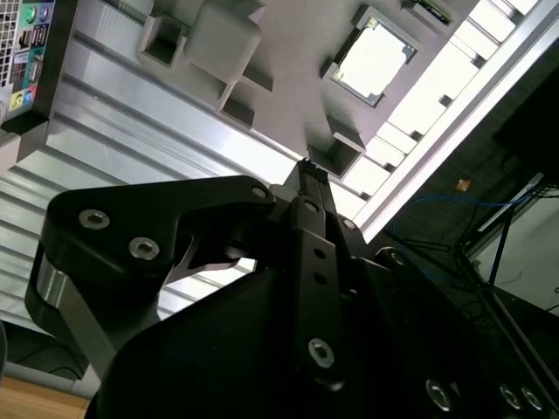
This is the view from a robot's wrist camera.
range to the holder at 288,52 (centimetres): 29
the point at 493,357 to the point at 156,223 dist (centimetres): 9
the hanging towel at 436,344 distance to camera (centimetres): Not found
